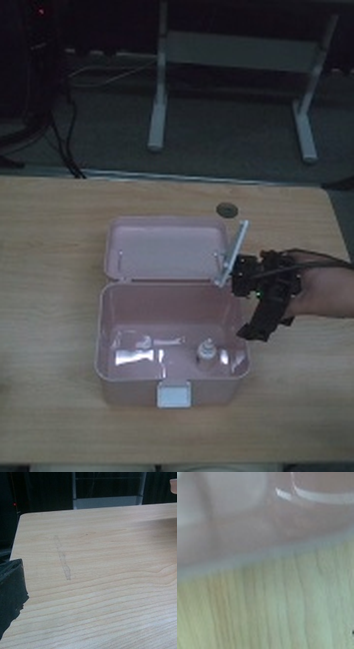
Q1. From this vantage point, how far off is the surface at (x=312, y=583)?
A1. Roughly 28.2 cm from the viewpoint.

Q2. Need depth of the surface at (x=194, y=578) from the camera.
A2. Maybe 25.7 cm.

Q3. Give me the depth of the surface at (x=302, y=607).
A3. Maybe 28.4 cm.

